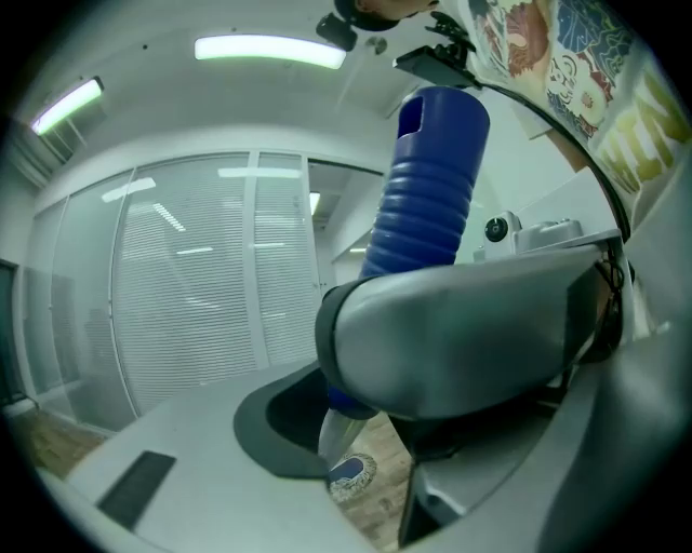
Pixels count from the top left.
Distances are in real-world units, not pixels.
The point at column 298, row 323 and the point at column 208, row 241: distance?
89.2 cm
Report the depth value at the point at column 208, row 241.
It's about 93.1 cm away.
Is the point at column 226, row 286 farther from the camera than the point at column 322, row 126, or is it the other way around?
The point at column 322, row 126, by depth.
